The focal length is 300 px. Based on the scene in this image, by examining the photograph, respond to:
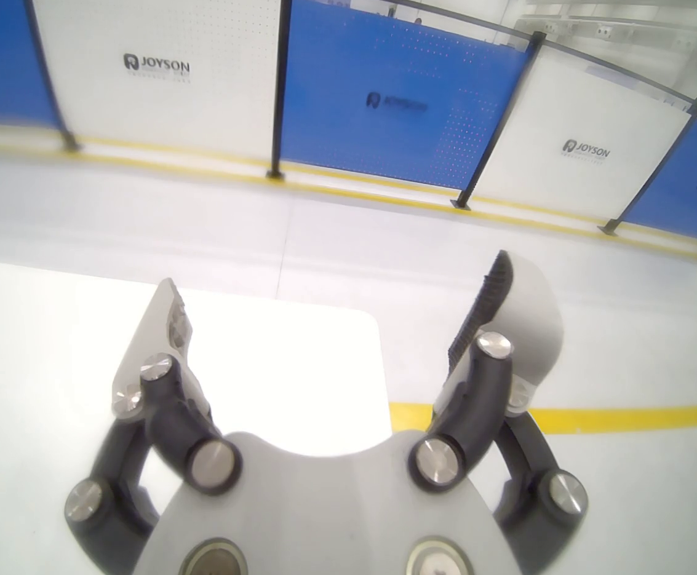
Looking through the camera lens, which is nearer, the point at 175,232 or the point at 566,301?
the point at 175,232

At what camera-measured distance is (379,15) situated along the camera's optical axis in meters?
1.50

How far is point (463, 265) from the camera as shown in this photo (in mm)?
1766

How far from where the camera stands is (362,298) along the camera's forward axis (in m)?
1.42

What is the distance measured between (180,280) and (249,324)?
3.384ft

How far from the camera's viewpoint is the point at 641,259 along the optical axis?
227.1cm

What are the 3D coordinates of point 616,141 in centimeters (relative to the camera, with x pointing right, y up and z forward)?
(197.7, 106.7, 206.1)

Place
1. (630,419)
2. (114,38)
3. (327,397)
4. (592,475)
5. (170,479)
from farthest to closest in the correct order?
(114,38)
(630,419)
(592,475)
(327,397)
(170,479)

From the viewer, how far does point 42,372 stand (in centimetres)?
33.0

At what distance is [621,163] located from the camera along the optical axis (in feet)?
7.19

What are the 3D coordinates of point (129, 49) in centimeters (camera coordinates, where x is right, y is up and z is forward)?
(-131.7, 142.6, 152.1)

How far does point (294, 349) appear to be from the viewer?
431mm

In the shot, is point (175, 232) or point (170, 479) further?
point (175, 232)

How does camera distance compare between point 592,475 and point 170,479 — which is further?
point 592,475

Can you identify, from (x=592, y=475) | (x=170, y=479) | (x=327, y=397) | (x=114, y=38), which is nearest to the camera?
(x=170, y=479)

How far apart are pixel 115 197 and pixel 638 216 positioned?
4.03 meters

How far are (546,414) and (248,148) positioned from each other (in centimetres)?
225.2

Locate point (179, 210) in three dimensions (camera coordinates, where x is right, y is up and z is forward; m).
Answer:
(-0.968, 0.440, 1.604)

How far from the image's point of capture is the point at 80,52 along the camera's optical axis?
58.97 inches

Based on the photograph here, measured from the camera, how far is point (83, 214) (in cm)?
143.8

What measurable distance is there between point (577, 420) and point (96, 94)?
3.17 m

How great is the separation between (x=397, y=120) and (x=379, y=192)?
0.50m

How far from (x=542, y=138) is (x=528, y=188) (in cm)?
40.1
